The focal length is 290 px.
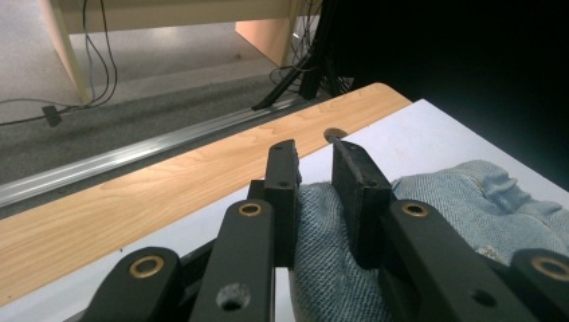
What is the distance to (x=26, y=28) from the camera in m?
1.695

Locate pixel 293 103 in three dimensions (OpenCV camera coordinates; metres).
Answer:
(0.049, -0.327, 1.667)

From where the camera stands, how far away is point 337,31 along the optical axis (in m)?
1.433

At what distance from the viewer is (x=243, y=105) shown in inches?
62.61

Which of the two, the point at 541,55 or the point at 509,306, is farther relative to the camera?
the point at 541,55

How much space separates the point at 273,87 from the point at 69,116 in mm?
1042

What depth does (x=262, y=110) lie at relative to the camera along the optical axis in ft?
5.155

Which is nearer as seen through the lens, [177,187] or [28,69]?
[177,187]

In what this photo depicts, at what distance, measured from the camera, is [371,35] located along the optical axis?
1.331m

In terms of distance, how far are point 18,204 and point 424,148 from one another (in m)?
1.239

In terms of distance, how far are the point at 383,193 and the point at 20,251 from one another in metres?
0.349

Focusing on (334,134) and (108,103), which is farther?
(108,103)

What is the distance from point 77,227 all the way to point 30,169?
106.4cm

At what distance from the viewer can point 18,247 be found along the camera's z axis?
0.277m

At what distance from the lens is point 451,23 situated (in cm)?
95.7

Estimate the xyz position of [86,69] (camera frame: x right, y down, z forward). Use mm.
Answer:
(-928, -432, 1354)

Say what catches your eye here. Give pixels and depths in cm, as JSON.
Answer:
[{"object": "denim", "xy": [322, 269], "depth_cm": 7.9}]

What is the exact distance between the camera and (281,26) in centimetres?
181.1
